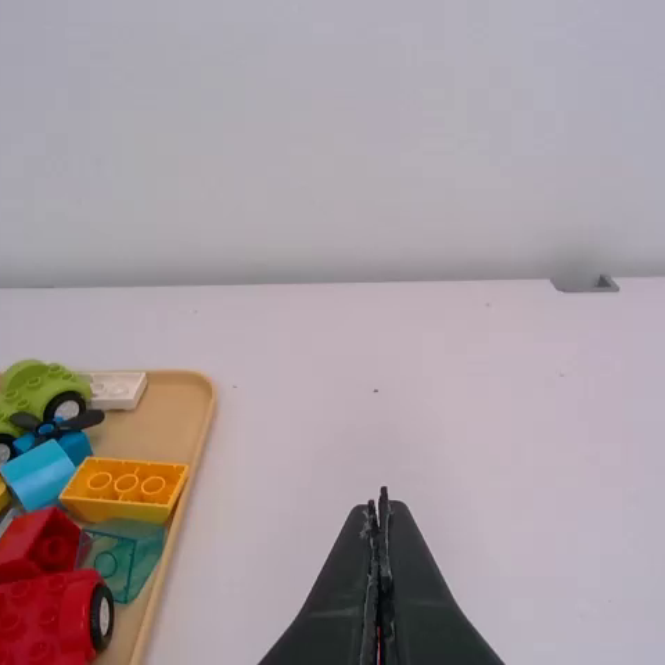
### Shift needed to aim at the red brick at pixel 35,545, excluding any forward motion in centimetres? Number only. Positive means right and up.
[-16.5, -13.6]

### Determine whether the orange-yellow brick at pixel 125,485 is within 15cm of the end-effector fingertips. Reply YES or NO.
NO.

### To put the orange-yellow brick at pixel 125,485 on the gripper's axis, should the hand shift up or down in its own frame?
down

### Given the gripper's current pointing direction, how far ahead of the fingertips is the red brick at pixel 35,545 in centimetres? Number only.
12.3

